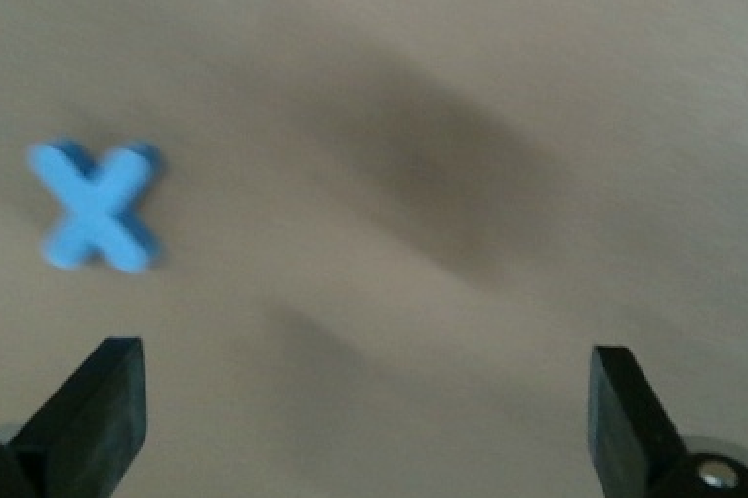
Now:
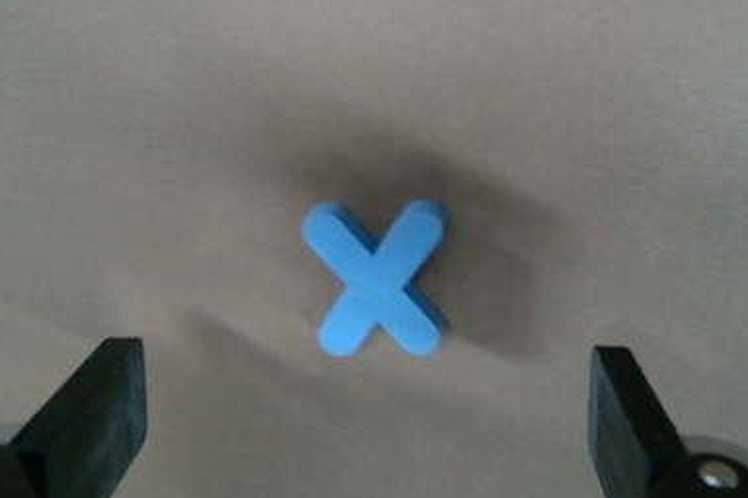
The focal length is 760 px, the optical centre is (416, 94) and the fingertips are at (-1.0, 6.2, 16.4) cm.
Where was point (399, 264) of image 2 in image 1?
[112, 194]
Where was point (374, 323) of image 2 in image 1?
[87, 242]
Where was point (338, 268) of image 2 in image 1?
[57, 194]
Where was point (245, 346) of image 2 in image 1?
out of view
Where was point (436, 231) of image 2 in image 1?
[142, 168]
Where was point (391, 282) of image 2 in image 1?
[104, 209]
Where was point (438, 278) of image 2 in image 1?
[156, 210]
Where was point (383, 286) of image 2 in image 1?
[95, 211]
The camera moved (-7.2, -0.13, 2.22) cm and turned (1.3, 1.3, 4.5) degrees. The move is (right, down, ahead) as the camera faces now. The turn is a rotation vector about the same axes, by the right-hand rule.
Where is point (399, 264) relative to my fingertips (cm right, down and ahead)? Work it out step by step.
In image 1: (112, 194)
Lens distortion: small
Without the rotation = (112, 194) rotated by (-1.3, -1.3, -4.5) degrees = (100, 237)
Disparity in x = 100 − 399 = -299 px
Pixels from centre = 100 − 416 = -316 px
Depth = (focal length × move right − pixels from centre × move ahead) / disparity = (760 × (-7.2) − (-316) × 2.22) / (-299) = (-5472 − (-701.52)) / (-299) = -4770.48 / (-299) = 16.0 cm
Right of the camera = (x − centre x) × depth / focal length = (399 − 416) × 16.0 / 760 = -0.4 cm
Down from the camera = (y − centre y) × depth / focal length = (264 − 94) × 16.0 / 760 = 3.6 cm
Offset = (right, down, depth) − fingertips = (-0.4, 3.6, 16.0) − (-1.0, 6.2, 16.4) = (0.6, -2.6, -0.4) cm
Would closing now pinch that exact spot? no
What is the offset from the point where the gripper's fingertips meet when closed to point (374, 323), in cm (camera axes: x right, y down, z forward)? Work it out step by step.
In image 1: (87, 242)
Lens distortion: small
Without the rotation = (87, 242) rotated by (-1.3, -1.3, -4.5) degrees = (78, 288)
Disparity in x = 78 − 374 = -296 px
Pixels from centre = 78 − 416 = -338 px
Depth = (focal length × move right − pixels from centre × move ahead) / disparity = (760 × (-7.2) − (-338) × 2.22) / (-296) = (-5472 − (-750.36)) / (-296) = -4721.64 / (-296) = 16.0 cm
Right of the camera = (x − centre x) × depth / focal length = (374 − 416) × 16.0 / 760 = -0.9 cm
Down from the camera = (y − centre y) × depth / focal length = (323 − 94) × 16.0 / 760 = 4.8 cm
Offset = (right, down, depth) − fingertips = (-0.9, 4.8, 16.0) − (-1.0, 6.2, 16.4) = (0.1, -1.4, -0.4) cm
Would closing now pinch that exact spot? maybe
